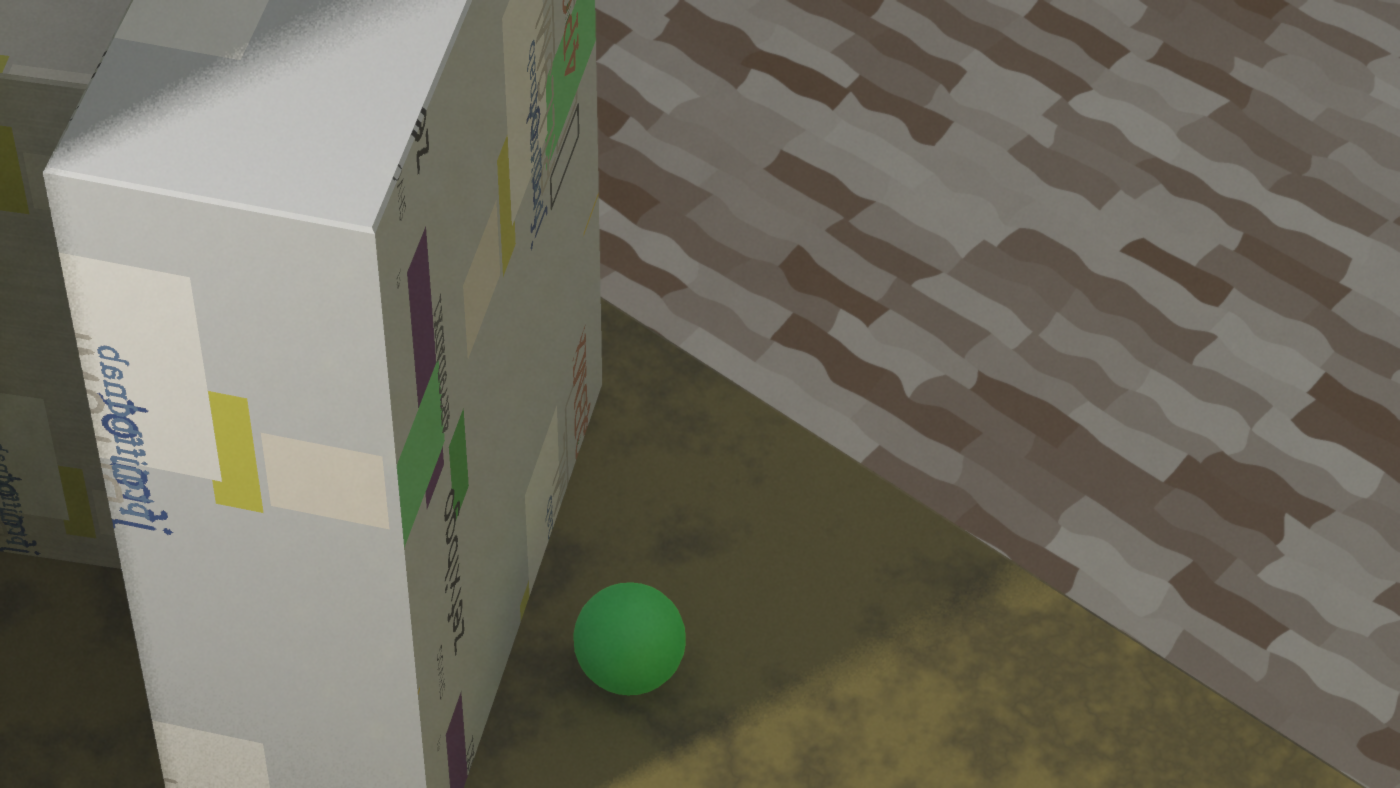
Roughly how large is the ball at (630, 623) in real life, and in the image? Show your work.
Real size ≈ 2.7 cm
Edges: (630, 582), (630, 694)
Size in pixels = 694 - 582 = 112 px
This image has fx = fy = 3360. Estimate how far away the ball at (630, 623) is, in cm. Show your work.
Depth = focal length × real size / size in pixels = 3360 × 2.7 / 112 = 81.0 cm
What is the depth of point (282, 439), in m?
0.680
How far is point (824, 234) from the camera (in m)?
2.172
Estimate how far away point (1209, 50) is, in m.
2.286
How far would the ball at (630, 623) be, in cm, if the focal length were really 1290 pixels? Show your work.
Depth = focal length × real size / size in pixels = 1290 × 2.7 / 112 = 31.1 cm
